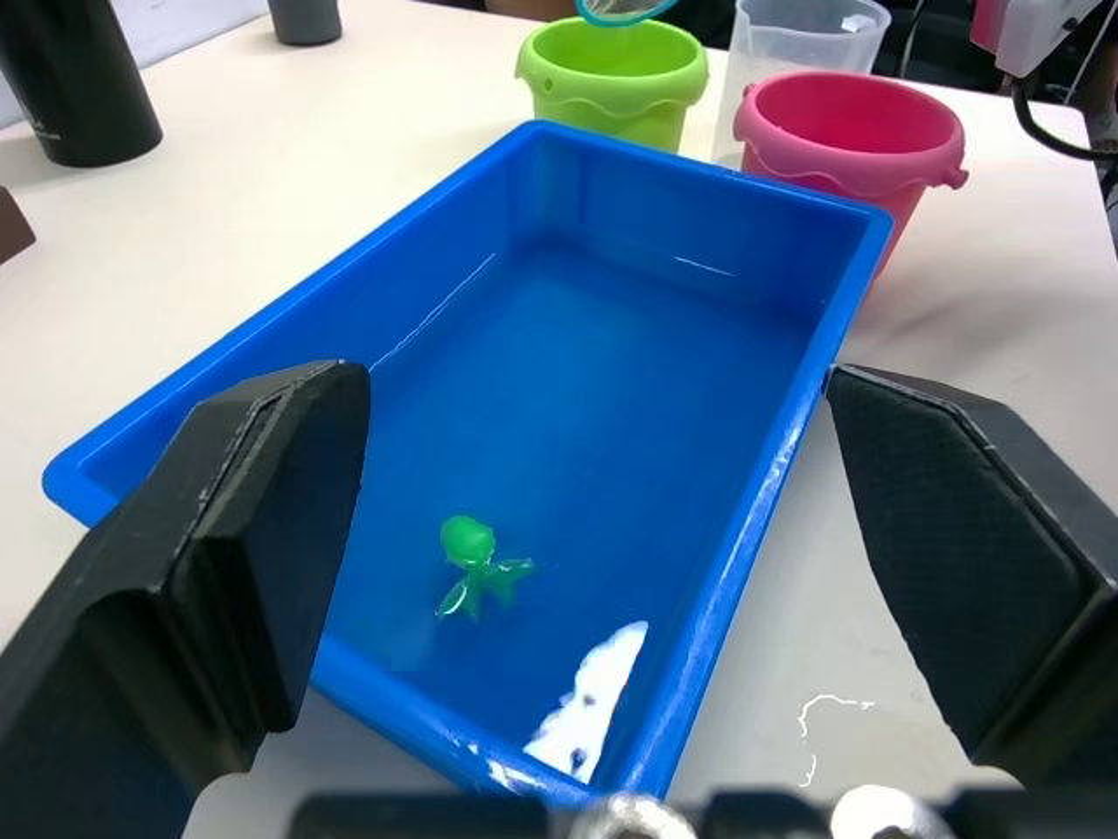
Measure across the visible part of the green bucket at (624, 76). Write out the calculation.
Actual size ≈ 10.4 cm
Opposite edges: (522, 50), (699, 95)
Apparent size = sqrt((699 - 522)^2 + (95 - 50)^2) = 183 px
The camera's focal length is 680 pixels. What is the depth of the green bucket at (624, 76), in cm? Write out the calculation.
Depth = focal length * actual size / apparent size = 680 * 10.4 / 183 = 38.6 cm
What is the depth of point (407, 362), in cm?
30.2
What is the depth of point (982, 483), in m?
0.065
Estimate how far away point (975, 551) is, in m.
0.066
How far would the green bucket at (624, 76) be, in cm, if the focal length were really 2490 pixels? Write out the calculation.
Depth = focal length * actual size / apparent size = 2490 * 10.4 / 183 = 141.5 cm
